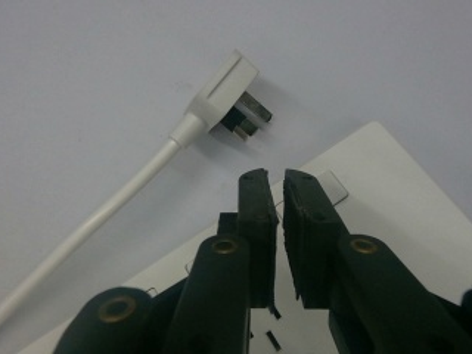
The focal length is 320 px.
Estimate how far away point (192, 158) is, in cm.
17.4
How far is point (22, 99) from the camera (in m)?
0.20
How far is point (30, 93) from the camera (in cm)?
19.8
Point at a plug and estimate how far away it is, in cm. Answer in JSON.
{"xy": [223, 105], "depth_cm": 14.7}
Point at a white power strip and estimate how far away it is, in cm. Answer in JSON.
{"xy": [398, 210], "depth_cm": 13.1}
